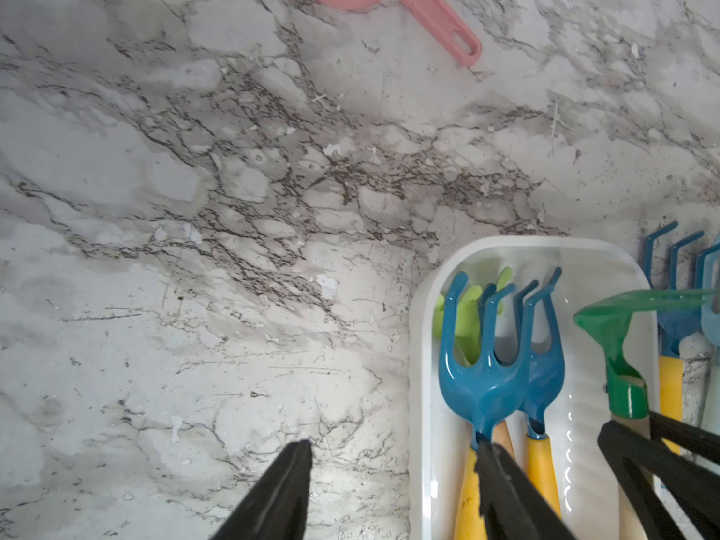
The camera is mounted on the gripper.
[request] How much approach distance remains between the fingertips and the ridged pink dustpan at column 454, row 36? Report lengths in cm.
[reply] 24.1
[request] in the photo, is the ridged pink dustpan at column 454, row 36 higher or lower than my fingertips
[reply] higher
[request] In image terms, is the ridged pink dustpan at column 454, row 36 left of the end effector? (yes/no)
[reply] no
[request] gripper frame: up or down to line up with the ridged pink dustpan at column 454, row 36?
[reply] up
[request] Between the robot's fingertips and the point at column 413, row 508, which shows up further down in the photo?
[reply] the point at column 413, row 508
